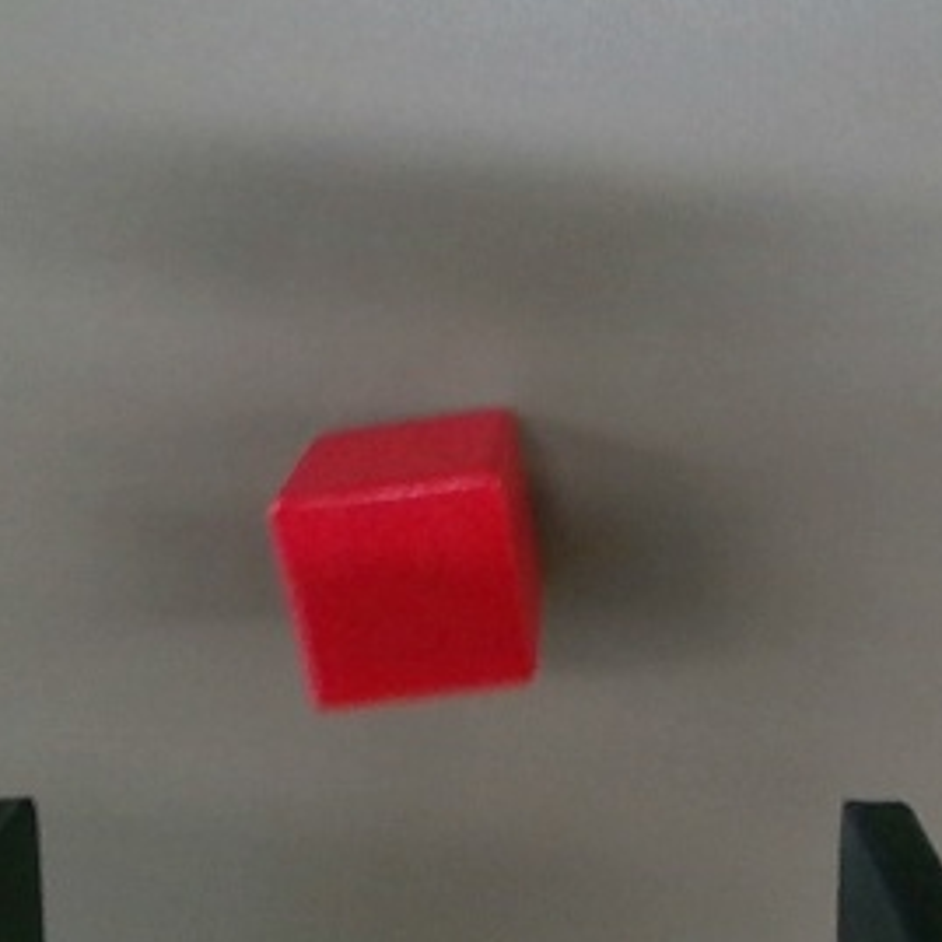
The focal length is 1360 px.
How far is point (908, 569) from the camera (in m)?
0.33
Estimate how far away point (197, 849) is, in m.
0.36
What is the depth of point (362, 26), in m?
0.30
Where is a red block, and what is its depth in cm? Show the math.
Location: (407, 562)
Endpoints: (389, 421), (427, 698)
Size in the image = √((427 − 389)² + (698 − 421)²) = 280 px
Real size ≈ 6.4 cm
Depth = focal length × real size / size in the image = 1360 × 6.4 / 280 = 31.1 cm
